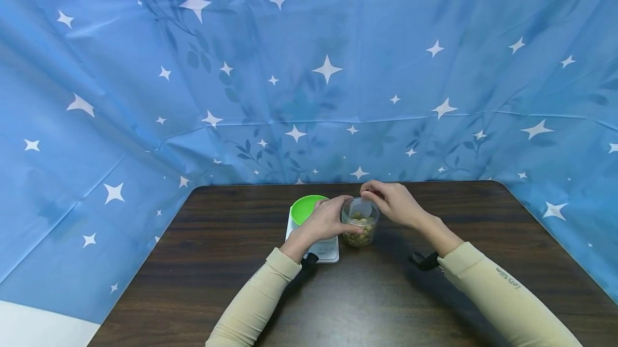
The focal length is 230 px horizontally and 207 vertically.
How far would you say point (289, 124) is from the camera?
62.4cm

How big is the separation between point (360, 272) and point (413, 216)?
200mm

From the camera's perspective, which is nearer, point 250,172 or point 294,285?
point 294,285

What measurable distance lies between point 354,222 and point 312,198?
0.409ft

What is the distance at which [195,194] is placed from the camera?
79.7 centimetres

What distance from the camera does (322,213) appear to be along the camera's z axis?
476mm

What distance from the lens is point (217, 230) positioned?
0.64 metres

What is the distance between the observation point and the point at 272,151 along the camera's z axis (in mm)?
702

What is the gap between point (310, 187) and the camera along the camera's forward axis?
78.3 centimetres

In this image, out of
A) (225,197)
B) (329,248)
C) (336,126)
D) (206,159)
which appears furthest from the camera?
(225,197)

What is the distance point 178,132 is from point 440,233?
0.66 metres

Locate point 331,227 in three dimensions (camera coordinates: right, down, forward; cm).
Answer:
(5.4, 12.2, 46.0)

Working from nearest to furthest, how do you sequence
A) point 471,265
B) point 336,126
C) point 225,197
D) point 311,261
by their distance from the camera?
point 471,265, point 311,261, point 336,126, point 225,197

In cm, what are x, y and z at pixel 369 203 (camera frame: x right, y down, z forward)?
(14.7, 7.6, 51.9)

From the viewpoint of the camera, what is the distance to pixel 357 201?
1.710ft

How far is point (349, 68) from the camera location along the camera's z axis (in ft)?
1.61

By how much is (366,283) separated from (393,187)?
241 millimetres

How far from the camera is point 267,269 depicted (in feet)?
1.35

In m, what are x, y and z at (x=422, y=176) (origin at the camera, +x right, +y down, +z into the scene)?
(0.380, 0.009, 0.733)

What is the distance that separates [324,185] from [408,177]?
0.894 ft

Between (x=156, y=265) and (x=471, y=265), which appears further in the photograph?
(x=156, y=265)

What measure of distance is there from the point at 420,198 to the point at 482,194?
0.578 ft

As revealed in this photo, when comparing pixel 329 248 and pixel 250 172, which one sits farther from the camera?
pixel 250 172
